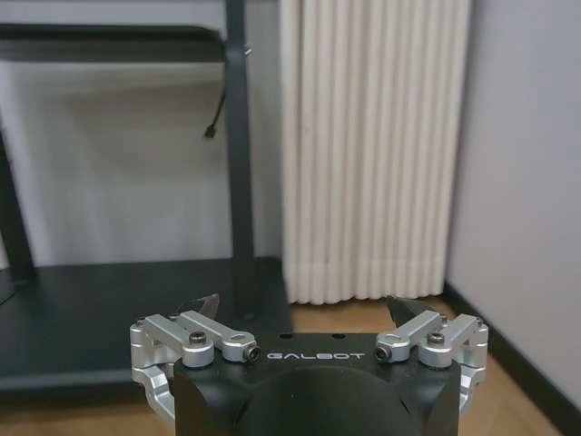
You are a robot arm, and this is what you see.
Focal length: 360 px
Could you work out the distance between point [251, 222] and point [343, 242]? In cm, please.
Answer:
About 25.3 cm.
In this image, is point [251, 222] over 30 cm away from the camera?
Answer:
Yep.
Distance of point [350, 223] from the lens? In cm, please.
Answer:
About 79.1 cm.
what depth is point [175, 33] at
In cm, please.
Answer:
About 54.3 cm.
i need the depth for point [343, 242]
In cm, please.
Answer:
About 79.9 cm.
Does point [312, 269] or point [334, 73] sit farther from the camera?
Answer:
Point [312, 269].
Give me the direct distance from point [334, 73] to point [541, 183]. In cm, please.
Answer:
About 41.2 cm.
